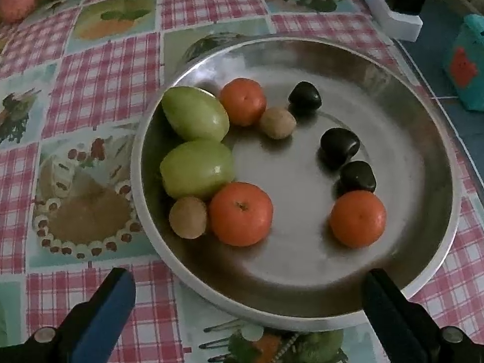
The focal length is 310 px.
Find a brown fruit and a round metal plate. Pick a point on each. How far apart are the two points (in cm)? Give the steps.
Brown fruit: at (187, 213), depth ≈ 17.4 cm
Round metal plate: at (298, 278), depth ≈ 18.5 cm
Difference across the image ≈ 7.9 cm
Depth difference = 18.5 − 17.4 = 1.1 cm
Distance = √(difference across the image² + depth difference²) = √(7.9² + 1.1²) = 8.0 cm
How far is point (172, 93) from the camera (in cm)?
20.1
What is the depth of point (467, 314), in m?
0.17
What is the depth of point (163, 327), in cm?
17.0
